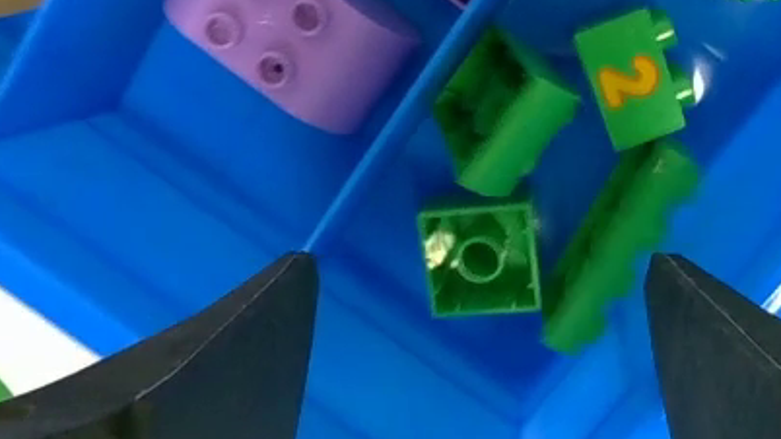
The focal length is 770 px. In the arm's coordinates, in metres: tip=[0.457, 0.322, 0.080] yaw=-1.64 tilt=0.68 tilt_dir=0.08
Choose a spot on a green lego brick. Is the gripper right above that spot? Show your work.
Green lego brick: pixel (624, 226)
Where the gripper would land: (507, 198)
Offset right in the picture: about 0.032 m
Offset up in the picture: about -0.007 m
Picture right, in the arm's axes = (cos(yaw), sin(yaw)) = (cos(-1.64), sin(-1.64)) = (-0.069, -0.998)
Picture up, in the arm's axes = (-sin(yaw), cos(yaw)) = (0.998, -0.069)
Move = offset right * picture right + offset up * picture up = 0.032 * (-0.069, -0.998) + (-0.007) * (0.998, -0.069) = (-0.009, -0.031) m
New position = tip + move = (0.457, 0.322) + (-0.009, -0.031) = (0.448, 0.291) m
Distance to move = sqrt((-0.009)^2 + (-0.031)^2) = 0.032 m
Lined up (within 0.02 m)? 0.032 >= 0.02, so no
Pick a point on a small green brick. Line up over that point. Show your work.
Small green brick: pixel (504, 105)
Where the gripper would land: (507, 198)
Offset right in the picture: about -0.001 m
Offset up in the picture: about 0.026 m
Picture right, in the arm's axes = (cos(yaw), sin(yaw)) = (cos(-1.64), sin(-1.64)) = (-0.069, -0.998)
Picture up, in the arm's axes = (-sin(yaw), cos(yaw)) = (0.998, -0.069)
Move = offset right * picture right + offset up * picture up = -0.001 * (-0.069, -0.998) + 0.026 * (0.998, -0.069) = (0.026, -0.001) m
New position = tip + move = (0.457, 0.322) + (0.026, -0.001) = (0.483, 0.321) m
Distance to move = sqrt(0.026^2 + (-0.001)^2) = 0.026 m
Lined up before the move (within 0.02 m)? 0.026 >= 0.02, so no
